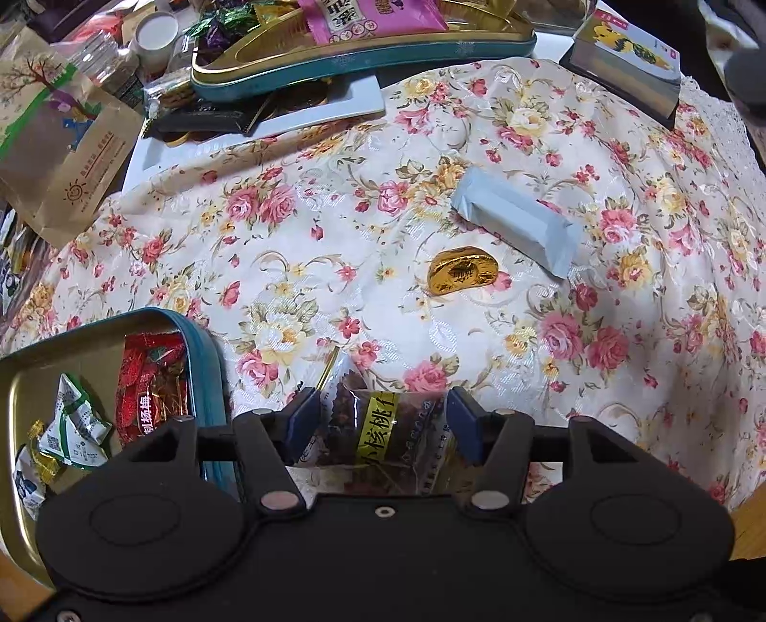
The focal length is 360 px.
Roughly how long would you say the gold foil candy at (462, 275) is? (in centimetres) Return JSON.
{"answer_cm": 3.7}

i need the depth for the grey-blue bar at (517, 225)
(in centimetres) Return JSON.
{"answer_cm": 17.9}

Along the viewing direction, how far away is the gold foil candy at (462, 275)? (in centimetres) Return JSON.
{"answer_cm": 18.2}

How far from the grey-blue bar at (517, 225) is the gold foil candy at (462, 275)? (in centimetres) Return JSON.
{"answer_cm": 4.1}

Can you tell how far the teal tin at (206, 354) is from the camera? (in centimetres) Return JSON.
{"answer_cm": 17.4}

